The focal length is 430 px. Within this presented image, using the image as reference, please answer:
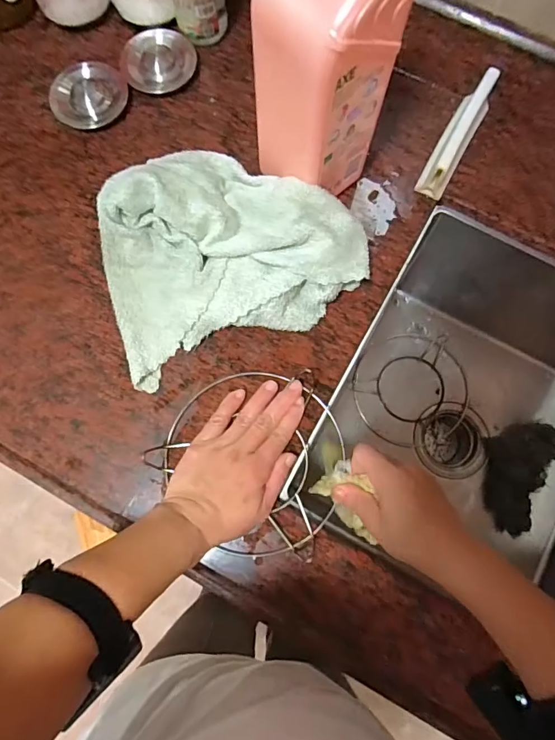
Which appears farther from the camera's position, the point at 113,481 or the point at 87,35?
the point at 87,35

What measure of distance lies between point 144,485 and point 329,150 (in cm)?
34.1

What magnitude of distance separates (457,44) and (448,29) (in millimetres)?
16

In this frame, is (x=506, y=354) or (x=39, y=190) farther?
(x=506, y=354)

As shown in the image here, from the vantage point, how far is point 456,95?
488 millimetres

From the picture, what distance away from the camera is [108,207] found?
1.327 feet

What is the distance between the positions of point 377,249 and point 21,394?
0.389 meters

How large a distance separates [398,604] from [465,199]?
0.415 metres

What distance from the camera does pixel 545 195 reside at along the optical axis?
18.30 inches

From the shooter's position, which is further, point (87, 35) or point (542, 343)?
point (542, 343)

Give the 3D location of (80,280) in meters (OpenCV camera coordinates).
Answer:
(-0.203, -0.093, 0.442)

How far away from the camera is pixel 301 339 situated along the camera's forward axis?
1.411 ft

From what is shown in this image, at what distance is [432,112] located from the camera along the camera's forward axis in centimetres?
48.6

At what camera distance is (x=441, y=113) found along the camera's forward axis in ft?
1.590

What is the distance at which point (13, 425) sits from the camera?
0.415 metres

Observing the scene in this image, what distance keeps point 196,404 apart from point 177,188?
0.678 feet

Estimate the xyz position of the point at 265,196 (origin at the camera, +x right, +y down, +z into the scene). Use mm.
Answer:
(-12, -166, 412)

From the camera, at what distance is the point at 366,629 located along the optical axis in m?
0.376

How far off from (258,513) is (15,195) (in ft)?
1.384

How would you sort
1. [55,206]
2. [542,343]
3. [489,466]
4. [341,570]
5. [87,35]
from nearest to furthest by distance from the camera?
[341,570], [55,206], [87,35], [489,466], [542,343]

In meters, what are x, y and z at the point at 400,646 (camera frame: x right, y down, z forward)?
(0.107, 0.241, 0.375)

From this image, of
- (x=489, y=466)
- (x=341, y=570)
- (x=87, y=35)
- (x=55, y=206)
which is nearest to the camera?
(x=341, y=570)

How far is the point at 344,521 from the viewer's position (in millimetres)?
426
